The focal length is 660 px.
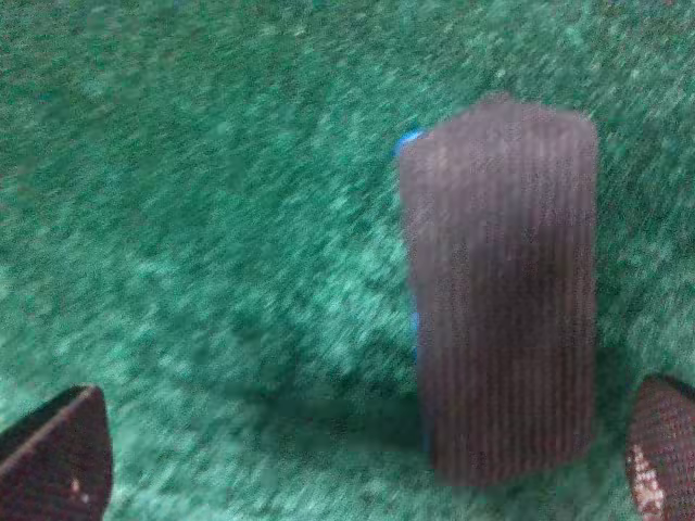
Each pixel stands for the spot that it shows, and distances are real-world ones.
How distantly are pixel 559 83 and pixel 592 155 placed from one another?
0.03 metres

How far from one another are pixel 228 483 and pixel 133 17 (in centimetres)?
15.8

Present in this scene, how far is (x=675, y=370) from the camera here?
0.772 feet

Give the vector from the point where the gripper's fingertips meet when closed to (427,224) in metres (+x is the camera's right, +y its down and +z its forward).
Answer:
(0.017, -0.041, 0.058)

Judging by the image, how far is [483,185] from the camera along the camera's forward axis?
178mm

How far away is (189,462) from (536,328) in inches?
5.12

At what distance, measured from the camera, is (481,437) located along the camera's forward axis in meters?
0.20

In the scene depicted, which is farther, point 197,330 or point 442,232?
point 197,330

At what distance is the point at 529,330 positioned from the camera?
0.19m

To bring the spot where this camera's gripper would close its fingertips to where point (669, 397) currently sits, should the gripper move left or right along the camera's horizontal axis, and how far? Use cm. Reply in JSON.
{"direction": "right", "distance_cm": 5.0}

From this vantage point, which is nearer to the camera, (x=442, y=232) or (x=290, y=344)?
(x=442, y=232)

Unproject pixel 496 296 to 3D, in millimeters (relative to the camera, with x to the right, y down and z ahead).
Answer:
(41, 9, 187)

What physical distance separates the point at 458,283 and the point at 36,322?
0.14 metres

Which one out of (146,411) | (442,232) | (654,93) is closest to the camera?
(442,232)

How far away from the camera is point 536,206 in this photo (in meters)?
0.18

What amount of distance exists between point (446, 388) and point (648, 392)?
0.08 metres

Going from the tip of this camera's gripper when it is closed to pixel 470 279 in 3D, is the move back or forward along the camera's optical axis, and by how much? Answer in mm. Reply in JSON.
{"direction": "forward", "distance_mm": 61}

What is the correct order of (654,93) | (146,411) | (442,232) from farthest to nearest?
(146,411) > (654,93) > (442,232)

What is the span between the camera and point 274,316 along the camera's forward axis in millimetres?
218

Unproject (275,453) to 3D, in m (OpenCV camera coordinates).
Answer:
(-0.028, 0.067, 0.235)

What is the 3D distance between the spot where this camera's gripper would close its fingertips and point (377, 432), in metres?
0.12

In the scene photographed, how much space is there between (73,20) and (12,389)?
0.12 meters

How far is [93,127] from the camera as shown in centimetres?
19.6

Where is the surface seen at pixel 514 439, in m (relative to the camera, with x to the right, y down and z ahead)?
(0.050, 0.054, 0.205)

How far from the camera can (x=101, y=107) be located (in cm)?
19.4

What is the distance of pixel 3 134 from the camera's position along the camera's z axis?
0.638ft

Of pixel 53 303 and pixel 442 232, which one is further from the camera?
pixel 53 303
